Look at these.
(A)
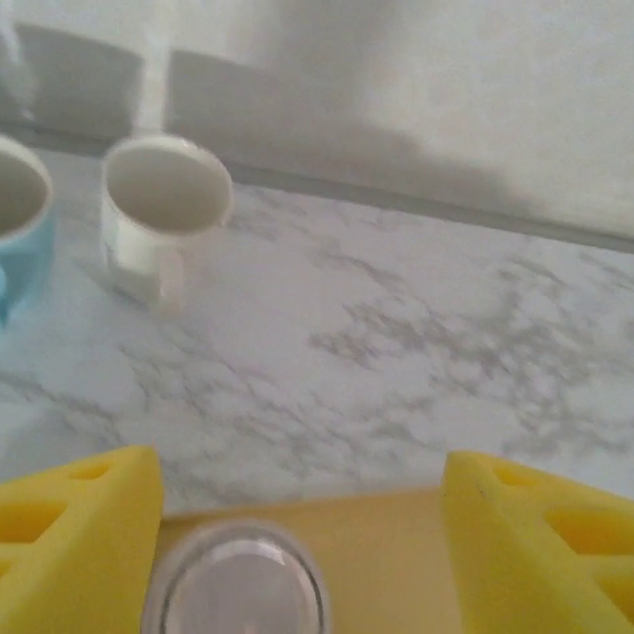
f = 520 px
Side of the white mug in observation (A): left.
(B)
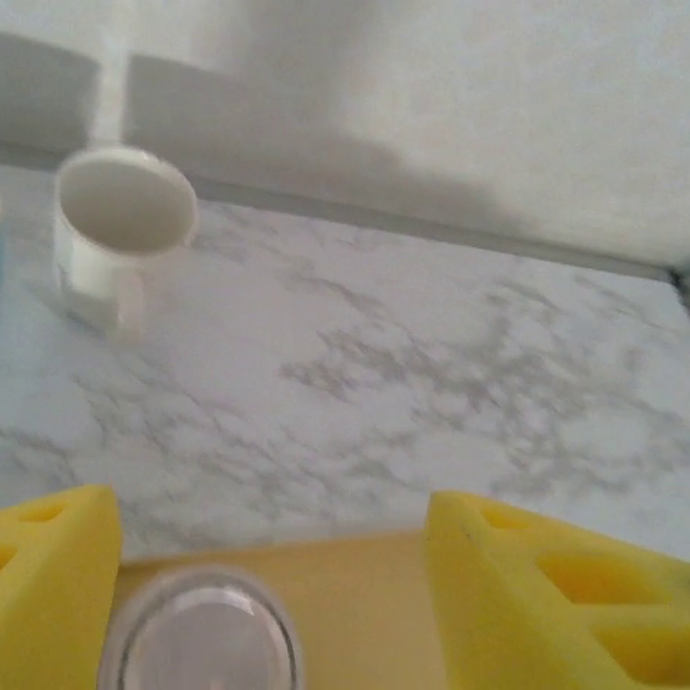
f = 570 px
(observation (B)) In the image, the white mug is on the left.
